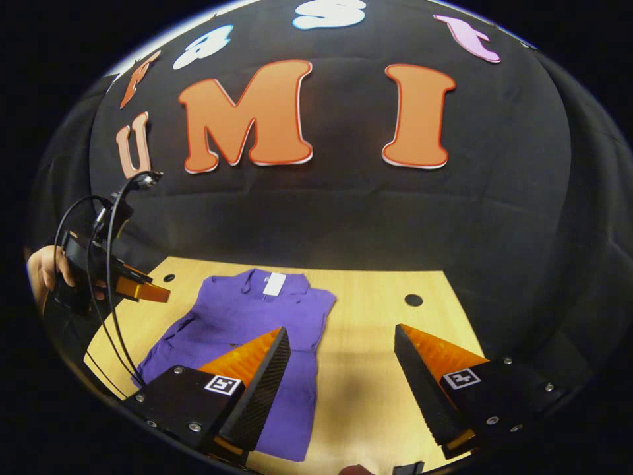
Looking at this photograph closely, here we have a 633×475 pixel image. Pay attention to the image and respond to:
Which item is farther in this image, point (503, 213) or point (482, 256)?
point (482, 256)

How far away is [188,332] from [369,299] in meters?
0.50

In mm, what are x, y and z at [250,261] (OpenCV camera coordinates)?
(-238, 96, 728)

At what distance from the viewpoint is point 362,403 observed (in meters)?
0.27

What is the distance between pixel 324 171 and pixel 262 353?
45.7cm

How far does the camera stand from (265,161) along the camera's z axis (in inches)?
18.50

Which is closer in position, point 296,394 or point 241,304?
point 296,394

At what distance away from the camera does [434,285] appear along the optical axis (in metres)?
0.58

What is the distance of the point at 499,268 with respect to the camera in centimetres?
55.5

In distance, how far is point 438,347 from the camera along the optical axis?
95 millimetres

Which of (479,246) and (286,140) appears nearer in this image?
(286,140)

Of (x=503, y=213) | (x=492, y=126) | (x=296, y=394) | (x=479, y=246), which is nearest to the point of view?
(x=296, y=394)

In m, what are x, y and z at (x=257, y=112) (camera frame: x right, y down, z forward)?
(-0.141, -0.322, 0.390)

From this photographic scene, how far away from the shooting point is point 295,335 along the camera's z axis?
42.8 centimetres

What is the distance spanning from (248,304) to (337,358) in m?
0.29

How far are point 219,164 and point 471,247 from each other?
0.81 metres

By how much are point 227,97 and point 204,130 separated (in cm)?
10.9

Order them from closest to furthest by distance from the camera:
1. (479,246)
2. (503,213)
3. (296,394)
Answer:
1. (296,394)
2. (503,213)
3. (479,246)

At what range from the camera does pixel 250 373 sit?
85mm

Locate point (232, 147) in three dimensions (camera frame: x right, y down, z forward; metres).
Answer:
(-0.211, -0.250, 0.448)

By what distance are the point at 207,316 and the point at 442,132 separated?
78.0cm

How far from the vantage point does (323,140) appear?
43.2 centimetres

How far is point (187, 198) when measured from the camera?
562mm
